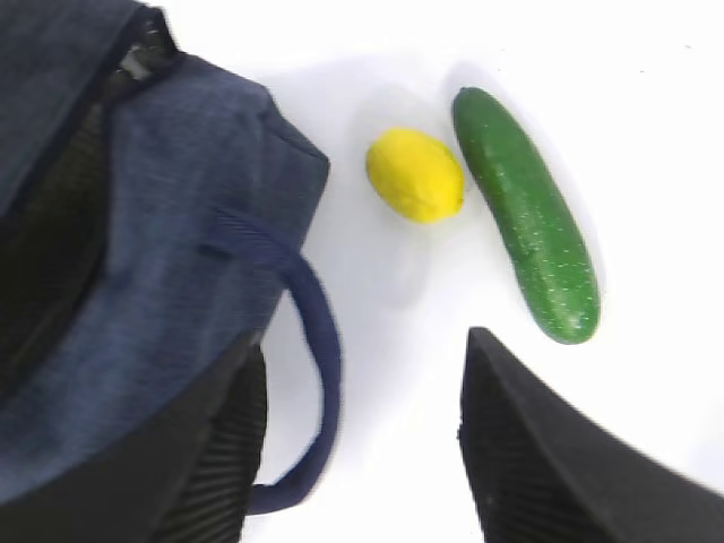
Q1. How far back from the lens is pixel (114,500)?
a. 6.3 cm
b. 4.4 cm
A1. a. 6.3 cm

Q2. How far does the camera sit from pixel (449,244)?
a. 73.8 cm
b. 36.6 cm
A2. b. 36.6 cm

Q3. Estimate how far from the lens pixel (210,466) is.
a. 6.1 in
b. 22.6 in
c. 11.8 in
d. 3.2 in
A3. d. 3.2 in

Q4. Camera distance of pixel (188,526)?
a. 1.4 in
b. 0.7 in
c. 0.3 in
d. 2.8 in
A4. d. 2.8 in

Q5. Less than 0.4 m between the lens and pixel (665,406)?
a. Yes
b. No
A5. a. Yes

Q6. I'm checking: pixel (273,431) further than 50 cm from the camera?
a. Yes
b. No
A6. b. No

